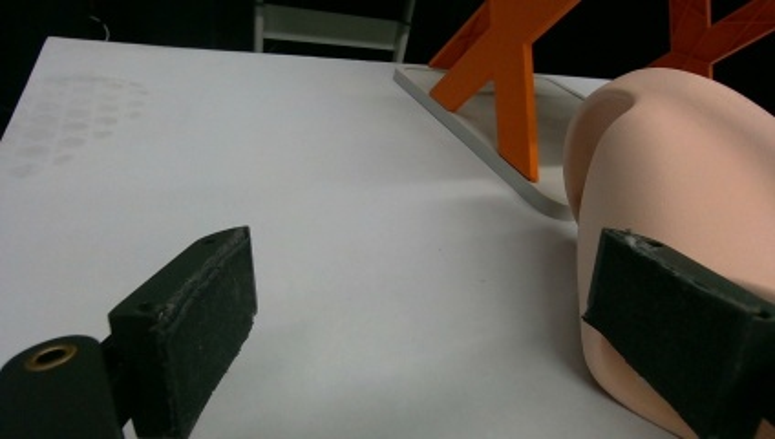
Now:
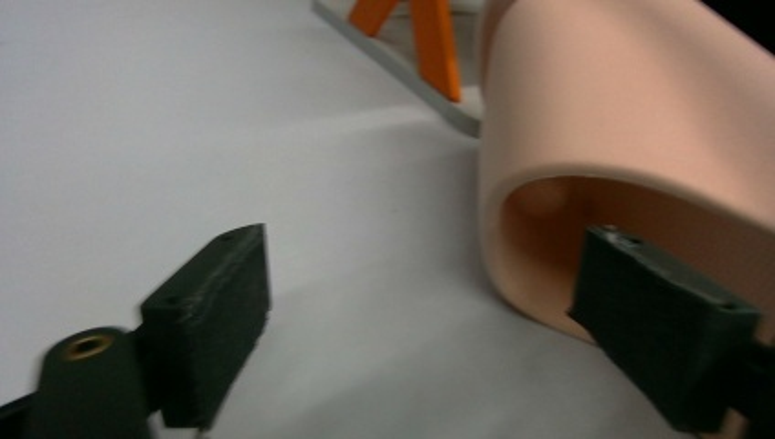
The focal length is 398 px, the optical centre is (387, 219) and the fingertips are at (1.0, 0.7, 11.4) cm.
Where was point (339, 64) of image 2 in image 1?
[421, 134]
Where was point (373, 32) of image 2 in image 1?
[455, 107]
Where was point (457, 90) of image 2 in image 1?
[536, 170]
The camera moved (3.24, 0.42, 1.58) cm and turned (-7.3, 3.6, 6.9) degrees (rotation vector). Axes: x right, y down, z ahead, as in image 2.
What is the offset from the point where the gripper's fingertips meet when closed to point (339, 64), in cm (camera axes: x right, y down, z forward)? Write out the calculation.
In image 1: (421, 134)
Lens distortion: small
Without the rotation = (421, 134) rotated by (7.3, -3.6, -6.9) degrees = (383, 77)
Parallax in x = 383 - 339 = 44 px
Pixels from centre = 383 - 387 = -4 px
Depth = (focal length * move right - pixels from centre * move ahead) / parallax = (398 * 3.24 - (-4) * 1.58) / 44 = (1289.52 - (-6.32)) / 44 = 1295.84 / 44 = 29.5 cm
Right of the camera = (x - centre x) * depth / focal length = (339 - 387) * 29.5 / 398 = -3.6 cm
Down from the camera = (y - centre y) * depth / focal length = (64 - 219) * 29.5 / 398 = -11.5 cm
From the fingertips = (right, down, depth) - fingertips = (-3.6, -11.5, 29.5) - (1.0, 0.7, 11.4) = (-4.6, -12.2, 18.1) cm
Would the fingertips close on that exact spot? no
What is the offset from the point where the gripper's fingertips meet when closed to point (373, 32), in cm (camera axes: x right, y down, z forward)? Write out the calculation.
In image 1: (455, 107)
Lens distortion: small
Without the rotation = (455, 107) rotated by (7.3, -3.6, -6.9) degrees = (415, 45)
Parallax in x = 415 - 373 = 42 px
Pixels from centre = 415 - 387 = 28 px
Depth = (focal length * move right - pixels from centre * move ahead) / parallax = (398 * 3.24 - 28 * 1.58) / 42 = (1289.52 - 44.24) / 42 = 1245.28 / 42 = 29.6 cm
Right of the camera = (x - centre x) * depth / focal length = (373 - 387) * 29.6 / 398 = -1.0 cm
Down from the camera = (y - centre y) * depth / focal length = (32 - 219) * 29.6 / 398 = -13.9 cm
From the fingertips = (right, down, depth) - fingertips = (-1.0, -13.9, 29.6) - (1.0, 0.7, 11.4) = (-2.0, -14.6, 18.2) cm
Would the fingertips close on that exact spot? no
